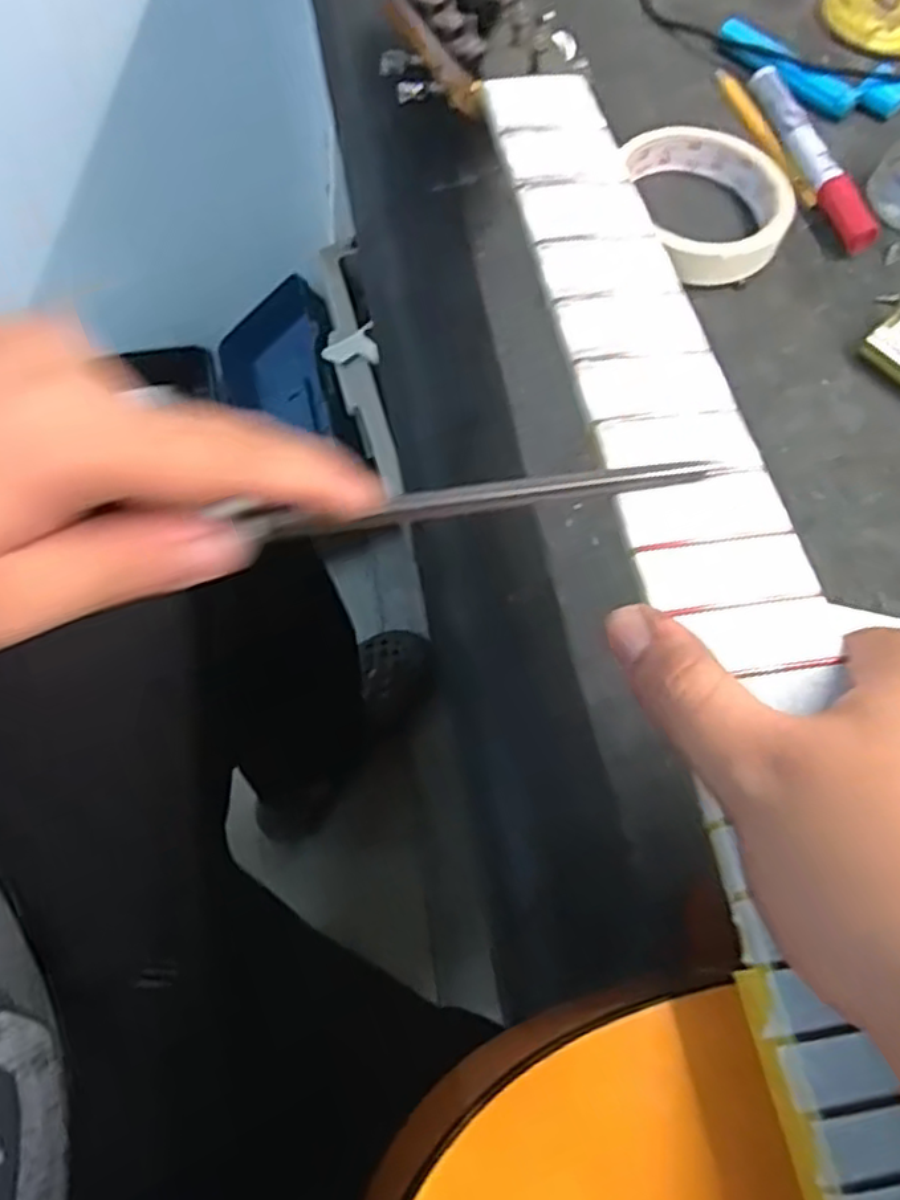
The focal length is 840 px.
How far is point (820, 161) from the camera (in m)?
0.444
